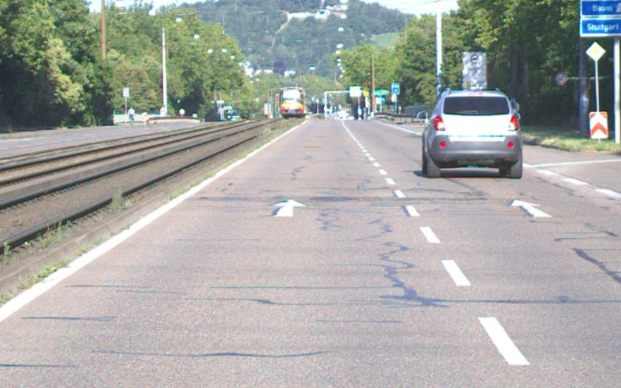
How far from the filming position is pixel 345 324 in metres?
16.3

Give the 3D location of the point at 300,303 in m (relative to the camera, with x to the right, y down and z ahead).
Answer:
(-0.07, 0.81, 17.98)

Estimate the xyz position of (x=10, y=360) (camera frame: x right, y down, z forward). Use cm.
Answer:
(-174, 96, 1404)

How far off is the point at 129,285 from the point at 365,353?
5351 mm

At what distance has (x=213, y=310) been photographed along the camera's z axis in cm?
1733

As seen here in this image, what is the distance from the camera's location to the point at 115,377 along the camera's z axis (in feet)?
43.2

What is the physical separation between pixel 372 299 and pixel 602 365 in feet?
15.4

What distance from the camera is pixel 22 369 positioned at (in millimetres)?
13351

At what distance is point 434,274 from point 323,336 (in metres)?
5.47

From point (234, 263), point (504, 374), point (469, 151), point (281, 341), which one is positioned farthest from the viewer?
point (469, 151)

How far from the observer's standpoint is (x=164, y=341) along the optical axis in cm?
1507

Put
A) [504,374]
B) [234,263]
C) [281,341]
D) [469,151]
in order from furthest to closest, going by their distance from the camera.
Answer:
[469,151]
[234,263]
[281,341]
[504,374]

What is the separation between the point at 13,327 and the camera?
1598cm

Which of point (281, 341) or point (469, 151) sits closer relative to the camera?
point (281, 341)

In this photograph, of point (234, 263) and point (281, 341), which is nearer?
point (281, 341)

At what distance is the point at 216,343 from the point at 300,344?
0.52 m

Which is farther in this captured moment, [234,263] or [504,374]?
[234,263]

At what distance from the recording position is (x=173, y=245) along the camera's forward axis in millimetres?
24883

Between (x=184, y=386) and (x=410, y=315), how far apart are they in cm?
439

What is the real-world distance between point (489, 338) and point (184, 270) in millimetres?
6273

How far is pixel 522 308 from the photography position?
17666 mm

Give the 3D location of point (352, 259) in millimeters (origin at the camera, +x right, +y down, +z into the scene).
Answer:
(397, 613, 22770)

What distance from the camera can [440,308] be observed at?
1763 centimetres
